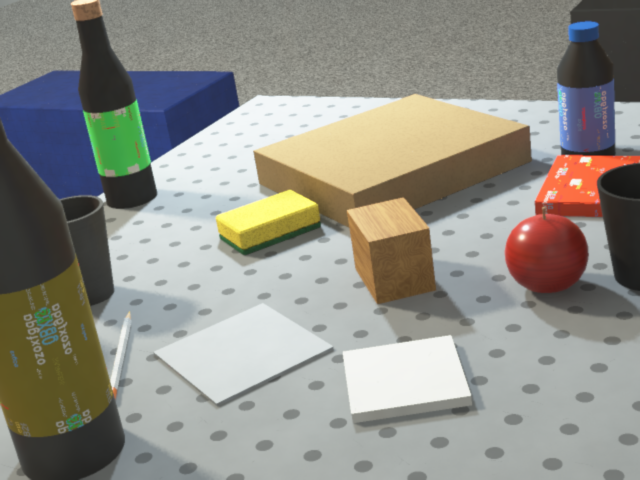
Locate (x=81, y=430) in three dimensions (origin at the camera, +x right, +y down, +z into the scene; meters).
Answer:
(-0.163, 0.130, 0.704)

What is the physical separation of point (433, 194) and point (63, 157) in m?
2.13

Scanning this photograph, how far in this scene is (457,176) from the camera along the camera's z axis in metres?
1.07

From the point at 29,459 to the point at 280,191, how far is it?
1.637 ft

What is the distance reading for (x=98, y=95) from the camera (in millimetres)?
1116

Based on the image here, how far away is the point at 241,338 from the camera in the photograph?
0.86m

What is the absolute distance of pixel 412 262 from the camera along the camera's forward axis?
87.3 cm

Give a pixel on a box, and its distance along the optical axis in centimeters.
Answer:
(394, 156), 107.9 centimeters

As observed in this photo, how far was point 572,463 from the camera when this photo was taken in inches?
25.78

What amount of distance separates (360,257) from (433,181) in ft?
0.60

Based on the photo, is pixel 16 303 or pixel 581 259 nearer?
pixel 16 303

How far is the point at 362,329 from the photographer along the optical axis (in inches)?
33.33

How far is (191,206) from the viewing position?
1.15 metres

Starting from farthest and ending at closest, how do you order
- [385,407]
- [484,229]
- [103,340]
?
[484,229] → [103,340] → [385,407]

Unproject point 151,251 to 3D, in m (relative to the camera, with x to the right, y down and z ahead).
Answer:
(-0.172, 0.012, 1.052)

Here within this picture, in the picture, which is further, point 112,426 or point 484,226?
point 484,226

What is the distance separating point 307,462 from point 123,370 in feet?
0.71

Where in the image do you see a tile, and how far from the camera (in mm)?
(242,353), 834 mm

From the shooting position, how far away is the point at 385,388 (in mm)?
748
